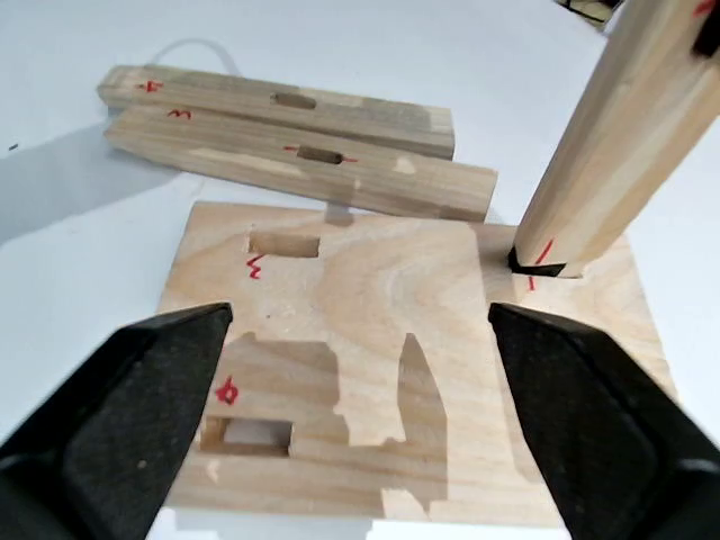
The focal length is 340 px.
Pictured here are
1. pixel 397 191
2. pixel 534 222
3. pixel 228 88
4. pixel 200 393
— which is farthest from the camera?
pixel 228 88

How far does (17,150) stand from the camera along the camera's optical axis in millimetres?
219

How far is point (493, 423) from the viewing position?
131 millimetres

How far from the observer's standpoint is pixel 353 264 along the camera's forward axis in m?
0.16

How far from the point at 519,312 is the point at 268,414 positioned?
9.6 centimetres

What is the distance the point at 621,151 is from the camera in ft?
0.36

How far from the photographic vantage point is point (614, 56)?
0.300 ft

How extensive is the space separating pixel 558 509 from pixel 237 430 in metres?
0.11

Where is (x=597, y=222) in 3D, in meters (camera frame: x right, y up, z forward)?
(0.094, 0.027, 0.135)

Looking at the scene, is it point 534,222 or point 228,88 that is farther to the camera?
point 228,88

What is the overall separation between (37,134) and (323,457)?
0.918 feet

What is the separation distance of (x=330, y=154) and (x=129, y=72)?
168mm

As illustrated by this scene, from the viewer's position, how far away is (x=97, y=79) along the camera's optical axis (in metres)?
0.25

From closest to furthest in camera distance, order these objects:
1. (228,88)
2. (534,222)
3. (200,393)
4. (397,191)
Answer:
(200,393)
(534,222)
(397,191)
(228,88)

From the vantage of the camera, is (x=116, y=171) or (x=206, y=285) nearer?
(x=206, y=285)

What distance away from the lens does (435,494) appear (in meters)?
0.12

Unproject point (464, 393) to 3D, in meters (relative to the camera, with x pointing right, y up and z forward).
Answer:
(0.042, -0.041, 0.136)

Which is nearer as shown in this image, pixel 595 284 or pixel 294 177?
pixel 595 284

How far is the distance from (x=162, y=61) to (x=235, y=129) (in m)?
0.11

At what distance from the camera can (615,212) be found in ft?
0.43

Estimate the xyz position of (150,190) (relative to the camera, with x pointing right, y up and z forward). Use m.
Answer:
(-0.128, 0.061, 0.210)

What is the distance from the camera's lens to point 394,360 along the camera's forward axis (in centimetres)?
14.1

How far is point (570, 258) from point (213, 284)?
0.528 ft
